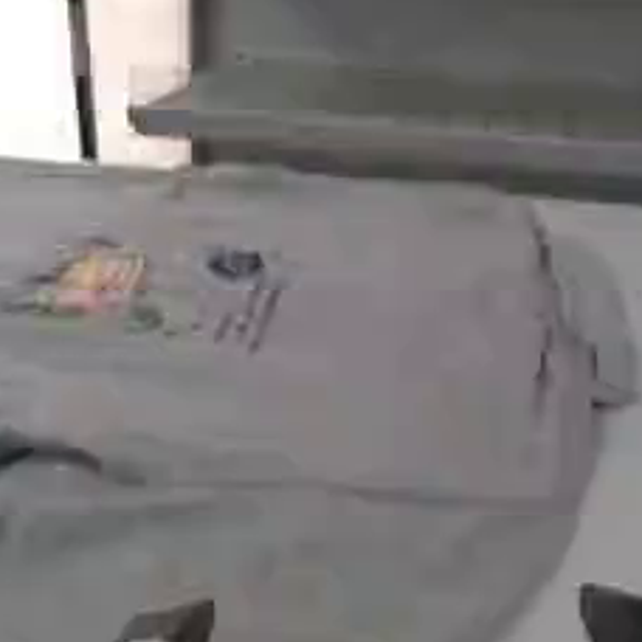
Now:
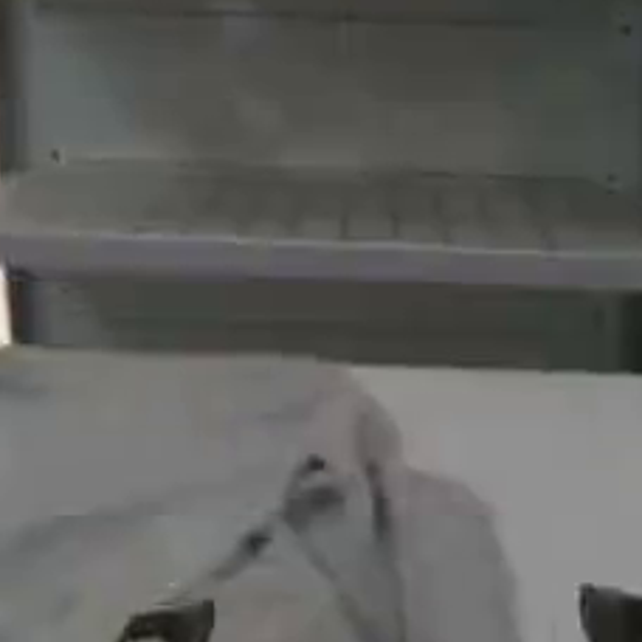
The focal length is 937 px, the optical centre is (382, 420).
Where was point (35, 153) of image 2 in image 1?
[223, 52]
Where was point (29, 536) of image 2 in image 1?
[331, 255]
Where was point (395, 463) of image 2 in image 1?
[542, 242]
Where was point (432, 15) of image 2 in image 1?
out of view
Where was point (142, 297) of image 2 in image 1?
hidden
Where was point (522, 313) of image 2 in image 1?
hidden
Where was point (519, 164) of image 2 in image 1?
[641, 80]
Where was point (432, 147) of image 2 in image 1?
[564, 61]
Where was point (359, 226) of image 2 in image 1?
[500, 123]
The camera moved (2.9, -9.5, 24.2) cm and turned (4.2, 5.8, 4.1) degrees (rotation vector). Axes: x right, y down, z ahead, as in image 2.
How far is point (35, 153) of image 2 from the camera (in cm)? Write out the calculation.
In image 1: (223, 52)
Lens distortion: small
Corrected for the turn = (223, 52) rotated by (-4.2, -5.8, -4.1) degrees = (105, 137)
Parallax in x = 105 - 35 = 70 px
Pixels from centre = 105 - 382 = -277 px
Depth = (focal length * move right - pixels from centre * move ahead) / parallax = (937 * 2.9 - (-277) * 24.2) / 70 = (2717.3 - (-6703.4)) / 70 = 9420.7 / 70 = 134.6 cm
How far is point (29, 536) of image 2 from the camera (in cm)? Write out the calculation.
In image 1: (331, 255)
Lens distortion: small
Corrected for the turn = (331, 255) rotated by (-4.2, -5.8, -4.1) degrees = (227, 331)
Parallax in y = 331 - 536 = -205 px
Pixels from centre = 331 - 420 = -89 px
Depth = (focal length * move down - pixels from centre * move ahead) / parallax = (937 * (-9.5) - (-89) * 24.2) / (-205) = (-8901.5 - (-2153.8)) / (-205) = -6747.7 / (-205) = 32.9 cm
